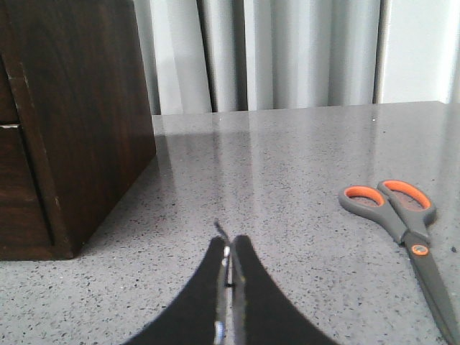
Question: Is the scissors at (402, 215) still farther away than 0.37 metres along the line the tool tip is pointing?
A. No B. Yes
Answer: A

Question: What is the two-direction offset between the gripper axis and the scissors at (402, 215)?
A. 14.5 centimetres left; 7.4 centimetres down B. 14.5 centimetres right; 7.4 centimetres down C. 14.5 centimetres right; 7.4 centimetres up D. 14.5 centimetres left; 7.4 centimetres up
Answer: B

